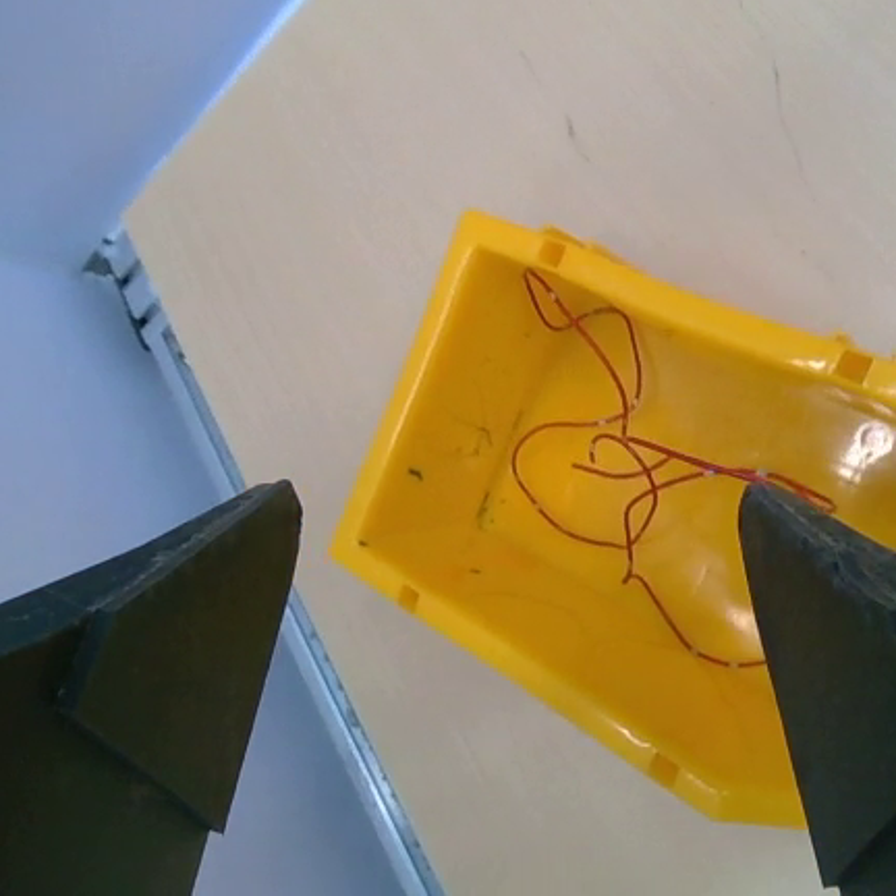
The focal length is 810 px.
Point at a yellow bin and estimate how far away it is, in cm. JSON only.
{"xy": [554, 548], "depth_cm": 30.2}
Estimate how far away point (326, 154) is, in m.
0.375
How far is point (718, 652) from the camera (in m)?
0.276
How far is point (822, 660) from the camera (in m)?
0.109
